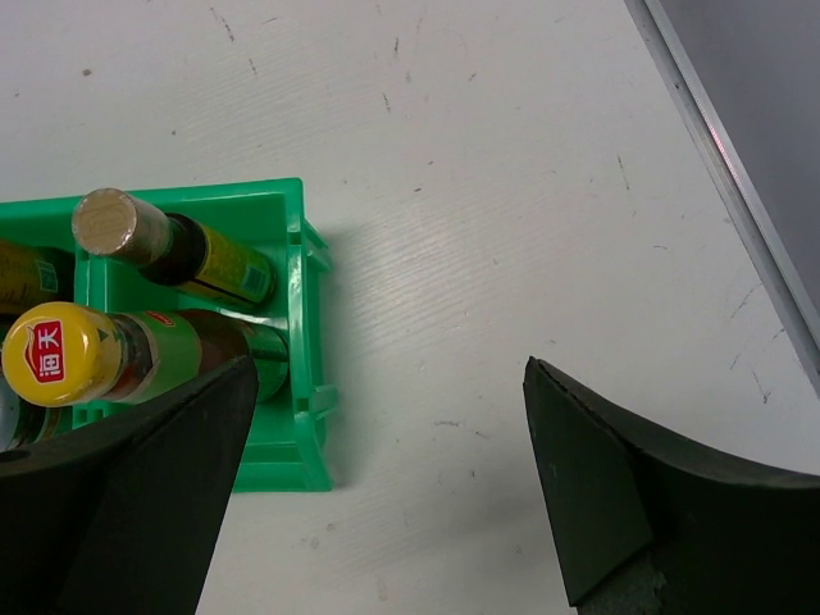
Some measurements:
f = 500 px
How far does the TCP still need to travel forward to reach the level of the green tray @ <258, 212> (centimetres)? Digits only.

14.8

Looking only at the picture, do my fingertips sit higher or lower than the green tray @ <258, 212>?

lower

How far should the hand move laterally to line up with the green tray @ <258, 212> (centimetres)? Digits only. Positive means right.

-8.3

